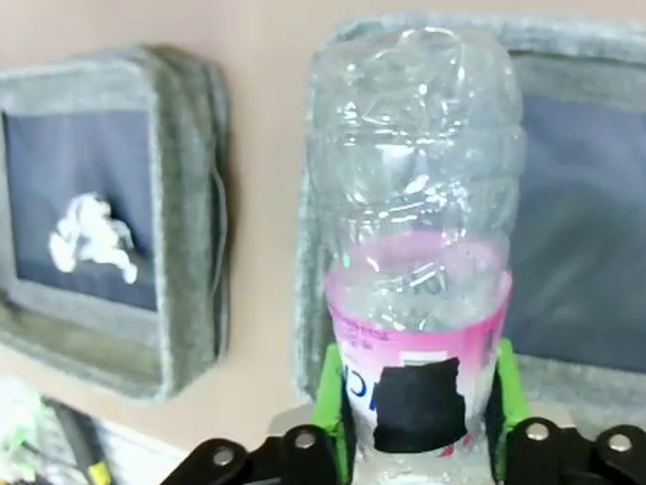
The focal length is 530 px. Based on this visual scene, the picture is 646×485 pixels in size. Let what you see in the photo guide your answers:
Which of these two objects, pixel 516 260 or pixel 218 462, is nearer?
pixel 218 462

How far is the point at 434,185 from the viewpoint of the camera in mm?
95

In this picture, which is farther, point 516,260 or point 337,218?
point 516,260

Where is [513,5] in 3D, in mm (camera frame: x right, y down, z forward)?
(105, -135, 267)

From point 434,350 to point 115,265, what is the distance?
36.0cm

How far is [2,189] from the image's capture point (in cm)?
44.2

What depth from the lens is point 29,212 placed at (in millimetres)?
437

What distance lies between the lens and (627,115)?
0.832ft

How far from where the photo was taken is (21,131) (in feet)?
1.371

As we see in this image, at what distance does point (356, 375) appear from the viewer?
11.1 cm

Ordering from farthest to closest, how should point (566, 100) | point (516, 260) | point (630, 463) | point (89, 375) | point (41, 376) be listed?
1. point (41, 376)
2. point (89, 375)
3. point (516, 260)
4. point (566, 100)
5. point (630, 463)

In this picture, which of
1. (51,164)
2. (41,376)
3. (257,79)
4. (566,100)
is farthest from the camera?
(41,376)

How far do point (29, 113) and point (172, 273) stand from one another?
0.232m

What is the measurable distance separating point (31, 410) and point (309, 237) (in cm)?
72.9

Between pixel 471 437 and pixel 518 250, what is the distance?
0.655 feet

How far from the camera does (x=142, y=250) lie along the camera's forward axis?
39.3 cm

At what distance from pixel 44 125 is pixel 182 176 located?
0.192 meters

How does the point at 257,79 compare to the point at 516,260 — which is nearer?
the point at 516,260

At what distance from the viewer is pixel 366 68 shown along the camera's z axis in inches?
3.77

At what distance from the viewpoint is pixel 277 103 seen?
332 millimetres

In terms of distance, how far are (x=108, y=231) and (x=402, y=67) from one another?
1.092ft

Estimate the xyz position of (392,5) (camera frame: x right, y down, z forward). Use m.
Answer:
(0.039, -0.141, 0.292)

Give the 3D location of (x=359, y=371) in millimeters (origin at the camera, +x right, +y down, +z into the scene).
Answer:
(7, 27, 110)
